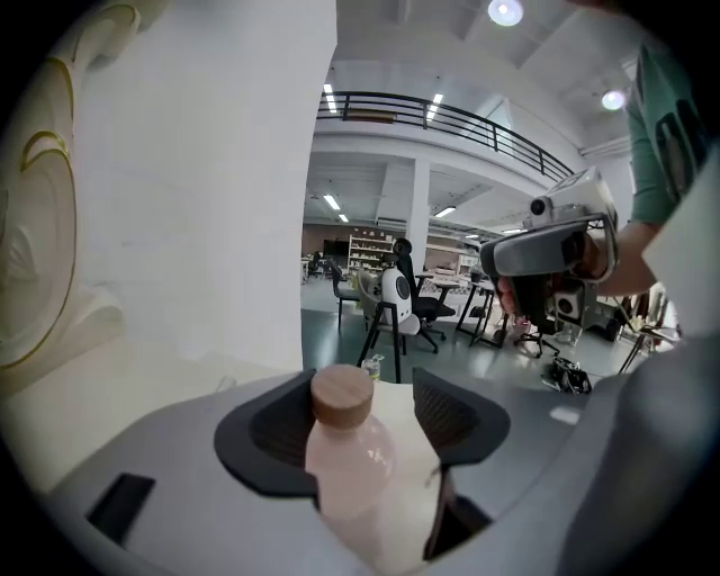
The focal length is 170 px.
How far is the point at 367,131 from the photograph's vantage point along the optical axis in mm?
1875

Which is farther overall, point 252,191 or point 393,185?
point 393,185

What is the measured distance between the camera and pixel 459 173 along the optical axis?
2157 mm

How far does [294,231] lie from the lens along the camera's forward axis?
20.03 inches

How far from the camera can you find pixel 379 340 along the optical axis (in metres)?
1.88

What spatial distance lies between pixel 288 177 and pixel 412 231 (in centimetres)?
209.0

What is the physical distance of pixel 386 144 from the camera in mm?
1979

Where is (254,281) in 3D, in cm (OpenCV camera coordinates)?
(-22.0, -1.0, 31.4)

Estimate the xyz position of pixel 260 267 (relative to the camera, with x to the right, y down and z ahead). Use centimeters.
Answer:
(-21.9, -4.2, 33.3)

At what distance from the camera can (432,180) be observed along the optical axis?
2.97 meters

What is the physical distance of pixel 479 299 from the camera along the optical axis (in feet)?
8.96

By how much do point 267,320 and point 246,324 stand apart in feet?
0.28

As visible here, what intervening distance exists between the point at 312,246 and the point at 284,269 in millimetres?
4796

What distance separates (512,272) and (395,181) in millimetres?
3656

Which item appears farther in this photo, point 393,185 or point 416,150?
point 393,185

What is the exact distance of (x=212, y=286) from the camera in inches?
7.76

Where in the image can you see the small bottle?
(341, 450)

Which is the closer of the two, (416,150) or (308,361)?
(308,361)
